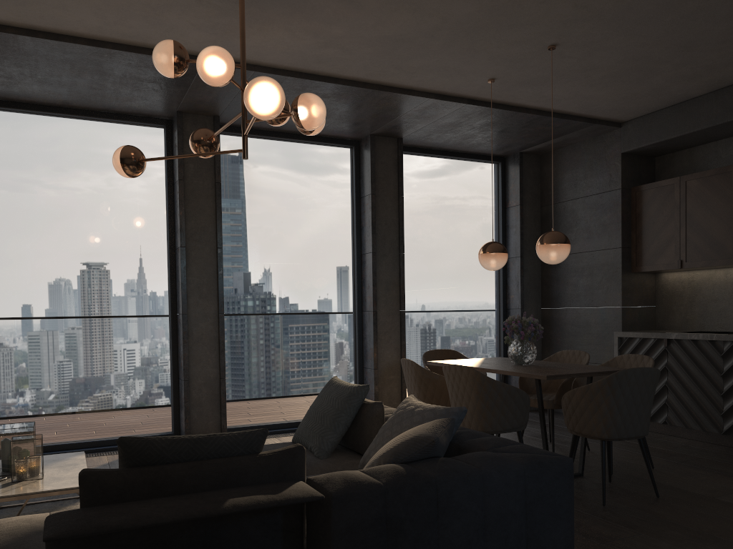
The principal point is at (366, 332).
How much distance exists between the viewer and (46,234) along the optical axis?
5.45 metres

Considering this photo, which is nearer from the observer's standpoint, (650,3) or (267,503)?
(267,503)

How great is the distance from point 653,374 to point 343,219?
12.3 ft

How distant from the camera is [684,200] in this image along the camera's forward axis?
5893 mm

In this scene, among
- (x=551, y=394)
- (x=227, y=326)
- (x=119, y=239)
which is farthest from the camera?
(x=227, y=326)

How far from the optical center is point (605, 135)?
655cm

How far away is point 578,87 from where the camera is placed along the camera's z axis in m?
5.32

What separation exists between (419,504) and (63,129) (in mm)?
4884

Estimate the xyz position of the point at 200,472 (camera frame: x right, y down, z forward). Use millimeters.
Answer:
(-574, 483, 2182)

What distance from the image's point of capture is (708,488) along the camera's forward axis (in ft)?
13.6

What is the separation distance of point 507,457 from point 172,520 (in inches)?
52.6

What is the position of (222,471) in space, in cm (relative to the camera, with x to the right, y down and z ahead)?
(-50, 49, 221)

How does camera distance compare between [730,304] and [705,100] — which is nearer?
[705,100]

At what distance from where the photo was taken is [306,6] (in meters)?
3.83

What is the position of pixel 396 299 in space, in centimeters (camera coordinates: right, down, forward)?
(31, -34, 664)

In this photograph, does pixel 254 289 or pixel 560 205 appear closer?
pixel 254 289

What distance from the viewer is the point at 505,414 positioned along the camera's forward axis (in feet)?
13.5

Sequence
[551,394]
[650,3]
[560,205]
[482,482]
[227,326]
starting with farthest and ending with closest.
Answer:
[560,205] > [227,326] > [551,394] > [650,3] > [482,482]

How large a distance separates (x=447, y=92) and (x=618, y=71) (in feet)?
4.45

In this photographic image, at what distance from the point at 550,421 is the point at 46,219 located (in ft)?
15.5

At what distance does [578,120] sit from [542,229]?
5.13 ft

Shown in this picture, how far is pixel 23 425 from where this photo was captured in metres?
3.70

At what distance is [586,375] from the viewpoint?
4.17 metres
